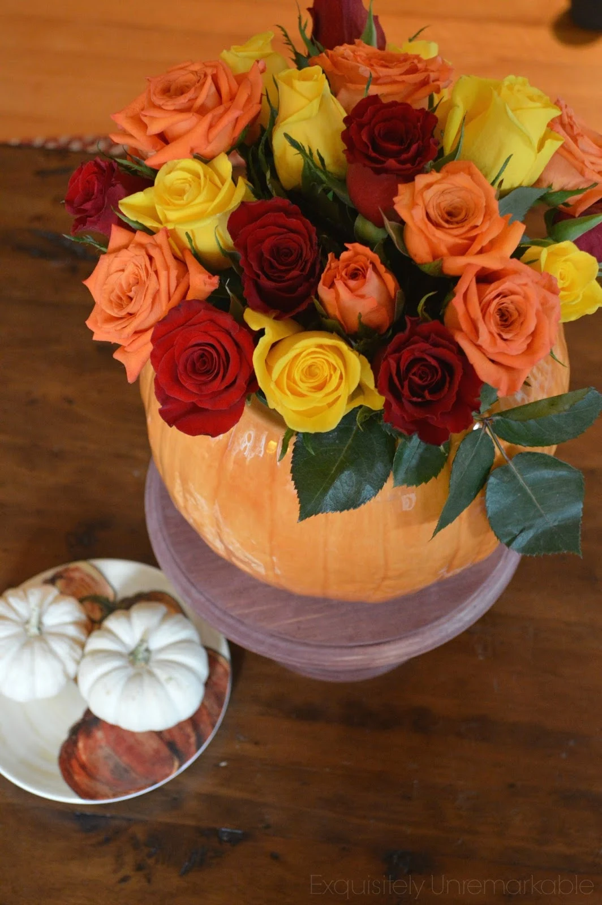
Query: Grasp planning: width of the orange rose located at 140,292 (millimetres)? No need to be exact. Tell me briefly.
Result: Somewhere near 61 millimetres.
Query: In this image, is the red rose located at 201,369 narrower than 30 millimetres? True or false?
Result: false
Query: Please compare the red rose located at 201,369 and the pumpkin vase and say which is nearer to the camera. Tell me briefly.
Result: The red rose.
